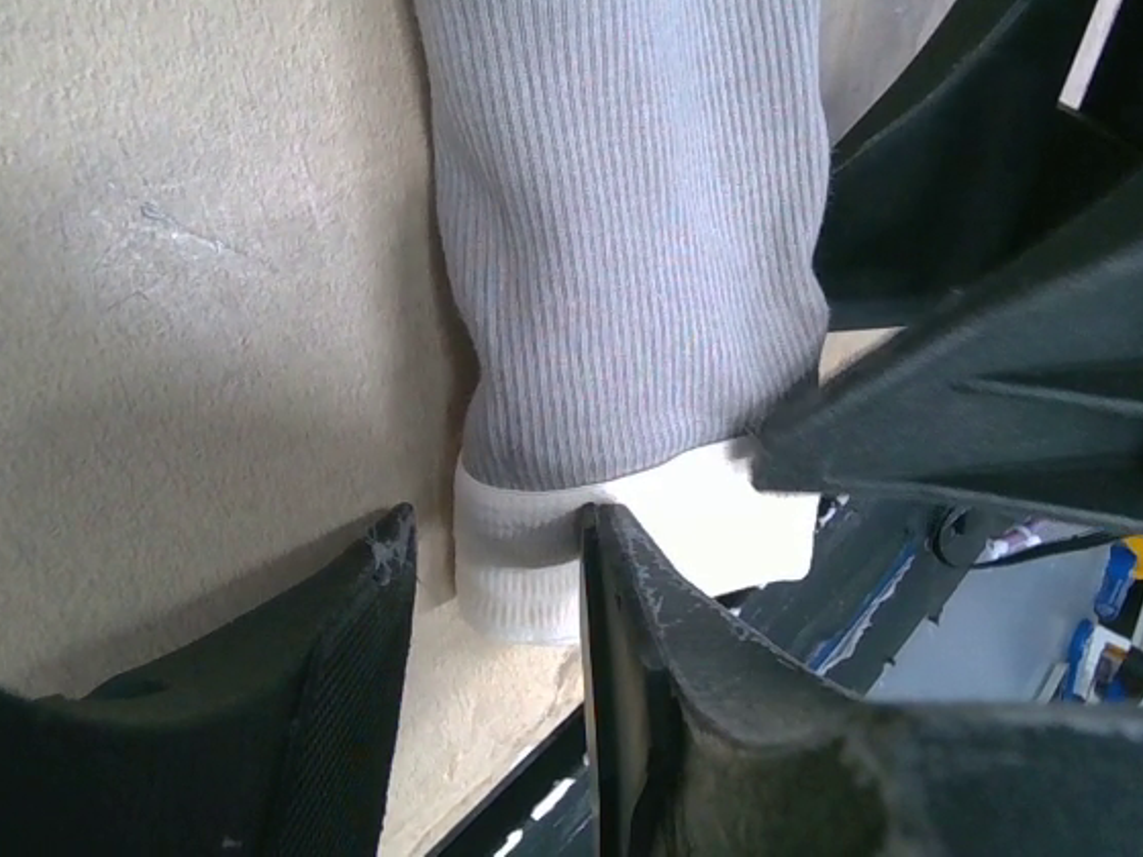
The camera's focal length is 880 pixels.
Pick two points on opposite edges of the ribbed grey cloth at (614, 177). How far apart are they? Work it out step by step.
Physical span ≈ 6.2 cm
Edges: (437, 185), (827, 168)
Apparent span = sqrt((827 - 437)^2 + (185 - 168)^2) = 390 px
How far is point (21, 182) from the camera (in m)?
0.095
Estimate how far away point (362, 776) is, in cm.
10.3
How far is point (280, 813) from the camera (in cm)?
7.2
